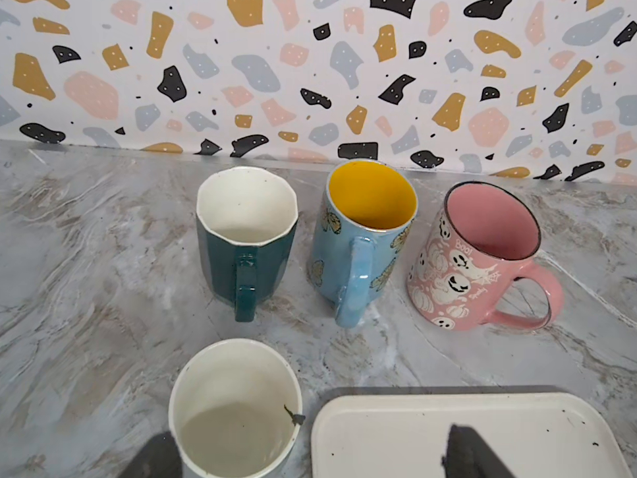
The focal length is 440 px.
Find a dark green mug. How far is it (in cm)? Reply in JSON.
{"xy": [247, 202], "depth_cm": 40.2}
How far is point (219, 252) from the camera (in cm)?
35.2
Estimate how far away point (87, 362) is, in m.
0.374
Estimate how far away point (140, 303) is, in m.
0.417
